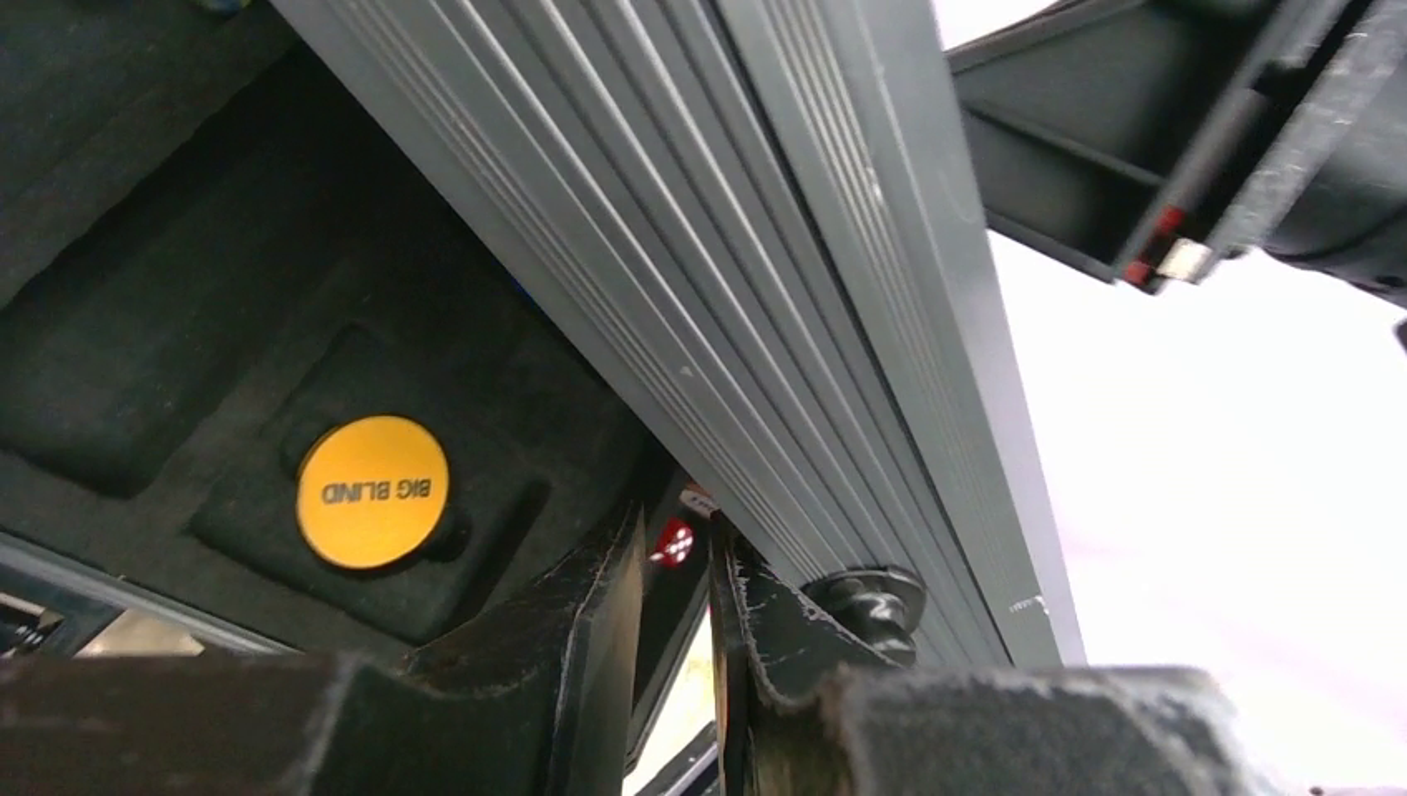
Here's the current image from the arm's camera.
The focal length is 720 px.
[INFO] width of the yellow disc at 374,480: 4.4 centimeters
